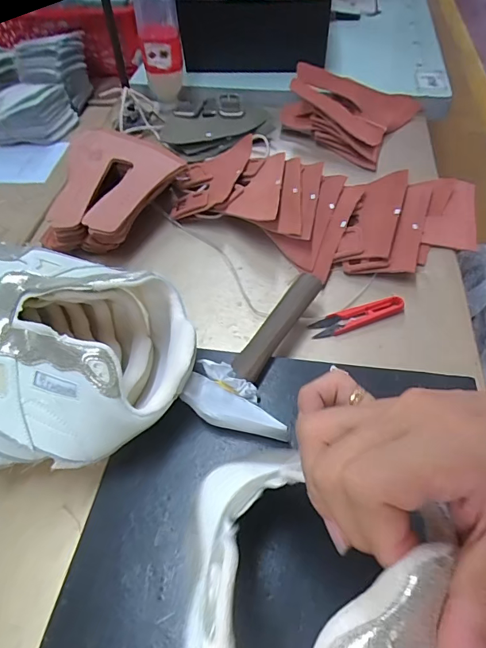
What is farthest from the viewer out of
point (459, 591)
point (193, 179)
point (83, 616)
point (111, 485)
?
point (193, 179)

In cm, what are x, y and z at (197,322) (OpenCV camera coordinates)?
(-4.8, -0.1, 44.5)

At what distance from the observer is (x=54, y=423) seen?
300 millimetres

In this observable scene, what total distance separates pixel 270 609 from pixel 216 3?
760 mm

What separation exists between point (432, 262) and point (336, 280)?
113 mm

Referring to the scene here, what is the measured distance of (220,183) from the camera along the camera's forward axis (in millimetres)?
575

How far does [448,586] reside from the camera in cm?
13.7

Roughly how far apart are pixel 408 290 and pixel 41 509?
405 millimetres

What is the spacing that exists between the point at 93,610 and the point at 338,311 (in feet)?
1.075

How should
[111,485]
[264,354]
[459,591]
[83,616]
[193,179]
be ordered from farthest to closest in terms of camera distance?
[193,179], [264,354], [111,485], [83,616], [459,591]

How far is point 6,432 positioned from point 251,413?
175 millimetres

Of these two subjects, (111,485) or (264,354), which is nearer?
(111,485)

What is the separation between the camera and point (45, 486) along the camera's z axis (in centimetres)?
35.7

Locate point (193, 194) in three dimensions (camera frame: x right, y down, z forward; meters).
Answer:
(-0.064, -0.169, 0.552)

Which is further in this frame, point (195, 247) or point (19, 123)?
point (19, 123)

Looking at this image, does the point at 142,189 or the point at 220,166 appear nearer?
the point at 142,189

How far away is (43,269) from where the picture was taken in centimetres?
34.3

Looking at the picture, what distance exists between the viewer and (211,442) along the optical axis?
0.349 meters

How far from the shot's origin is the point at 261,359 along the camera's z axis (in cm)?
37.7

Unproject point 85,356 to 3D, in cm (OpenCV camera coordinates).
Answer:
(-10.5, 2.1, 28.4)

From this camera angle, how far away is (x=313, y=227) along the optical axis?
1.609ft

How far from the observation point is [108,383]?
11.26 inches

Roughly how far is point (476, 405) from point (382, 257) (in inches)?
12.73
